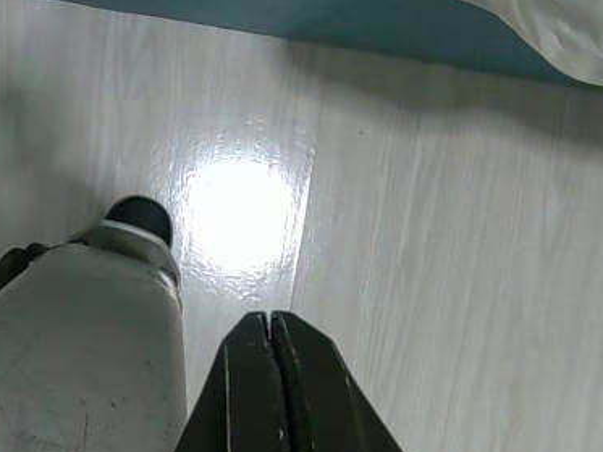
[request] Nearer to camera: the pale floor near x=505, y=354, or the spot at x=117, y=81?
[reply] Pretty sure it's the spot at x=117, y=81.
